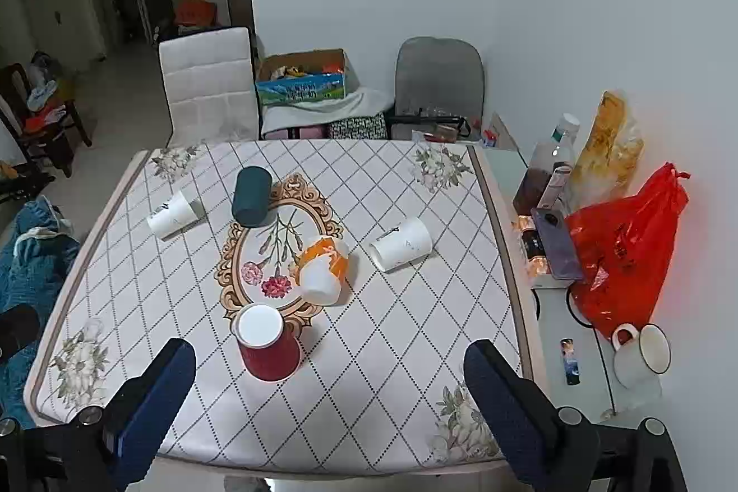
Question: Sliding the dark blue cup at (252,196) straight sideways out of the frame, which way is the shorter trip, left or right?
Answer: left

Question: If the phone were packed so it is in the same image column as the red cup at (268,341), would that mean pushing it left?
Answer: yes

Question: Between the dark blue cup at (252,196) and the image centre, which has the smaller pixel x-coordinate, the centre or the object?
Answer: the object

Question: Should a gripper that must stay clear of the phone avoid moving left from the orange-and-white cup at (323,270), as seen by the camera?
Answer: no

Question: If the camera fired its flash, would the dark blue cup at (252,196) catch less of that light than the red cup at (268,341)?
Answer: yes

